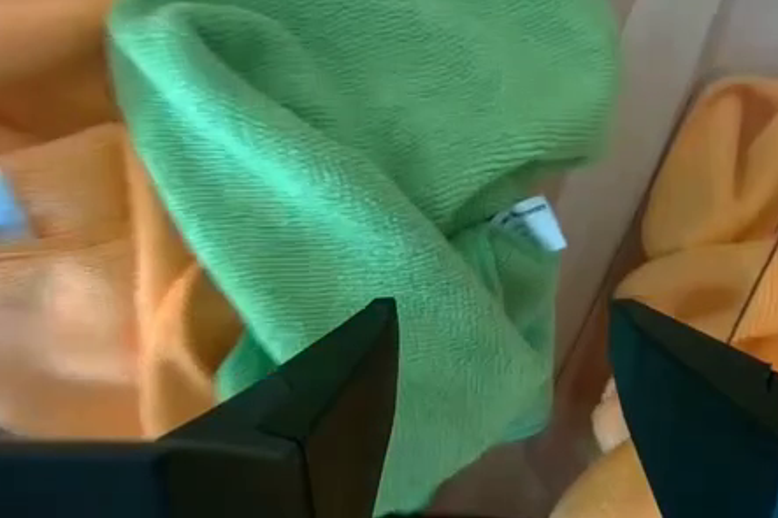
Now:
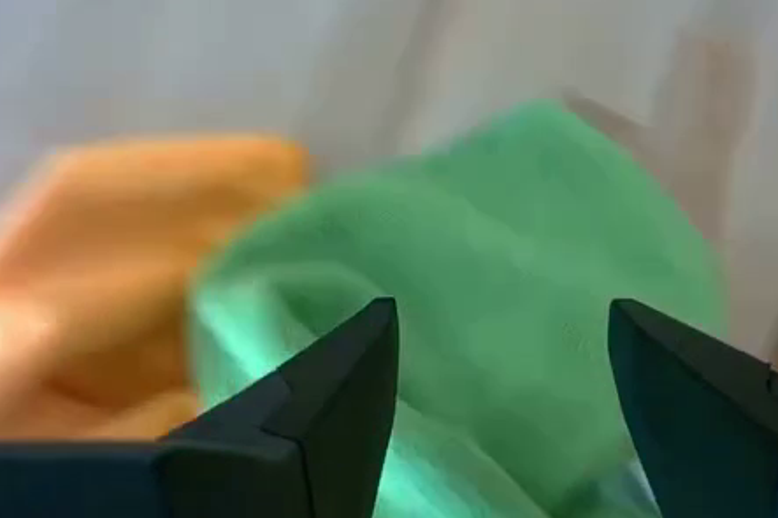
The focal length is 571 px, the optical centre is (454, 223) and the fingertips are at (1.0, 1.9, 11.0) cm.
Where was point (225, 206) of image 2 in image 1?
out of view
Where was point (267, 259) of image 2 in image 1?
out of view
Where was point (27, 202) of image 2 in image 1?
out of view
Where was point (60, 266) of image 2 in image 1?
out of view
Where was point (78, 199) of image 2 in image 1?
out of view
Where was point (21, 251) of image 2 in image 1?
out of view
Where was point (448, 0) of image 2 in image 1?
out of view
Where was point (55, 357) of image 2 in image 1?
out of view
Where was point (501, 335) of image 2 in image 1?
[410, 92]
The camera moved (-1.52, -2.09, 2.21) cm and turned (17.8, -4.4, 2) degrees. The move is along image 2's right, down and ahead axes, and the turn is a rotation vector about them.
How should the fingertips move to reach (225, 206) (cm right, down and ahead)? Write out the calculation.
In image 1: out of view, so can't triangulate
Estimated depth ≈ 17.6 cm
Right of the camera = (x - centre x) × depth / focal length = (225 - 454) × 17.6 / 571 = -7.1 cm
Down from the camera = (y - centre y) × depth / focal length = (206 - 223) × 17.6 / 571 = -0.5 cm
From the fingertips = (right, down, depth) - fingertips = (-7.1, -0.5, 17.6) - (1.0, 1.9, 11.0) = (-8.1, -2.4, 6.6) cm
Between the fingers? no
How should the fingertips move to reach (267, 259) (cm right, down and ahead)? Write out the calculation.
In image 1: out of view, so can't triangulate
Estimated depth ≈ 16.5 cm
Right of the camera = (x - centre x) × depth / focal length = (267 - 454) × 16.5 / 571 = -5.4 cm
Down from the camera = (y - centre y) × depth / focal length = (259 - 223) × 16.5 / 571 = 1.0 cm
From the fingertips = (right, down, depth) - fingertips = (-5.4, 1.0, 16.5) - (1.0, 1.9, 11.0) = (-6.4, -0.9, 5.5) cm
Between the fingers? no
